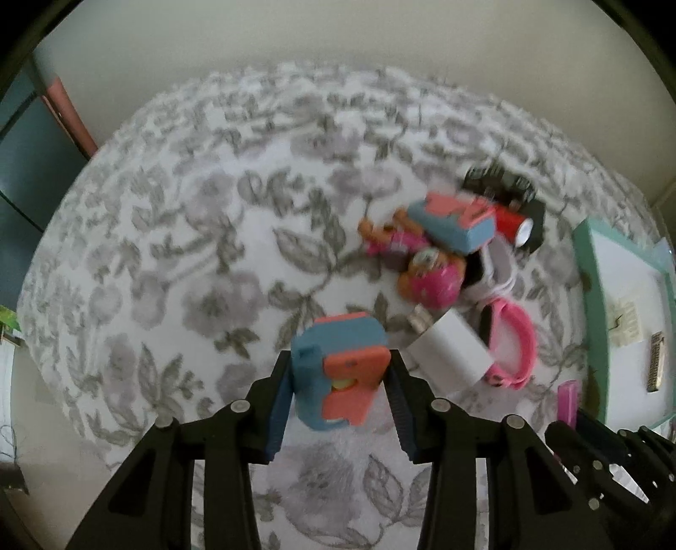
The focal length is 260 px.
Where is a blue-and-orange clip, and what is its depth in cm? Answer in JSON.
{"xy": [341, 356], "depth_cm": 9.5}
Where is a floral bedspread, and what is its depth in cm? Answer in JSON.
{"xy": [205, 235], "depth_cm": 21.4}
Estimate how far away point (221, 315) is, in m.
0.186
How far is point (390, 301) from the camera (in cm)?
18.4
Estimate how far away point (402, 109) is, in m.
0.273
